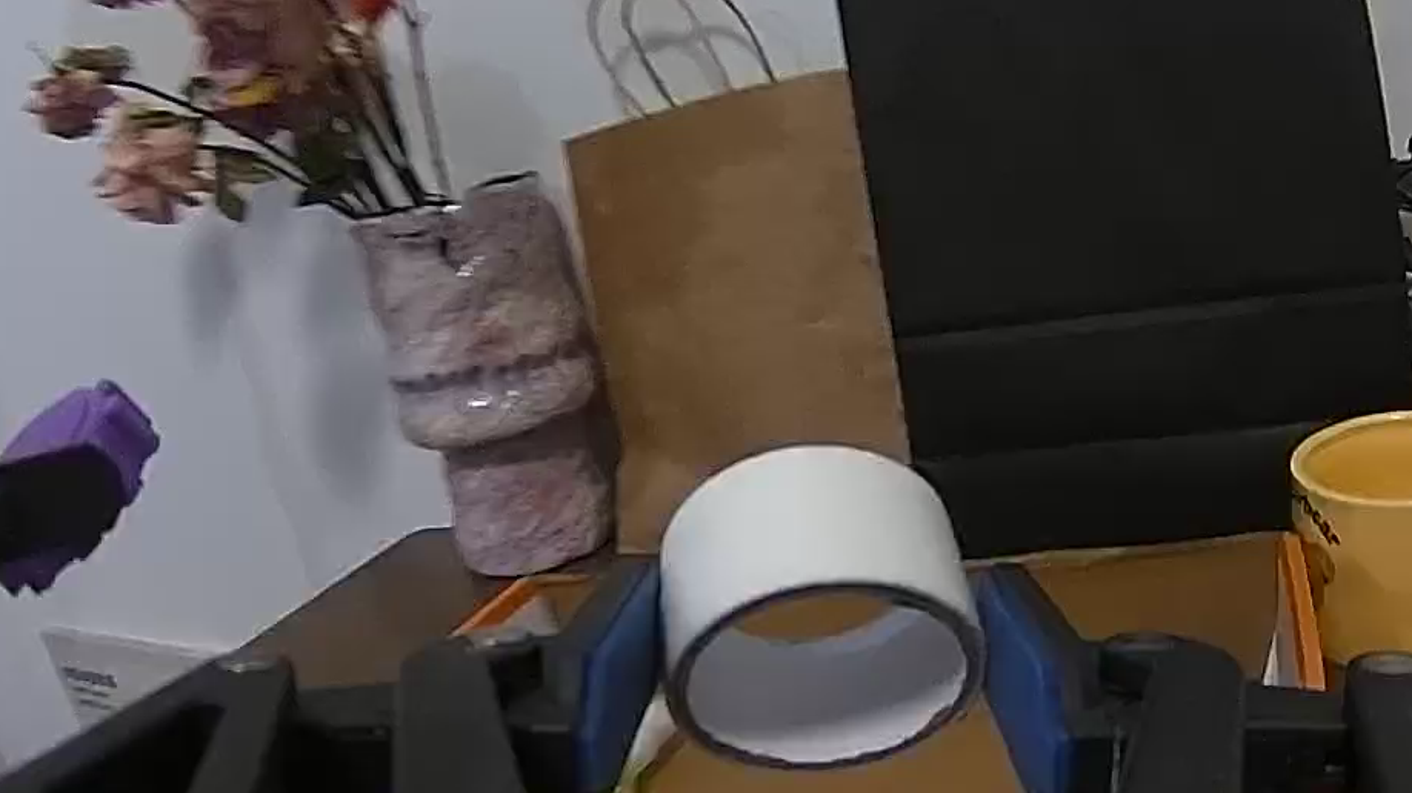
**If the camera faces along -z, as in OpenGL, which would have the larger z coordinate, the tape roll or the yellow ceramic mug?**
The tape roll

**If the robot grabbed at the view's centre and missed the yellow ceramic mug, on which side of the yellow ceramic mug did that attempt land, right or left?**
Left

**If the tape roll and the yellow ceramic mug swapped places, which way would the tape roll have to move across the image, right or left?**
Right

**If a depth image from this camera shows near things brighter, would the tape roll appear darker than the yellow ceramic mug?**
No

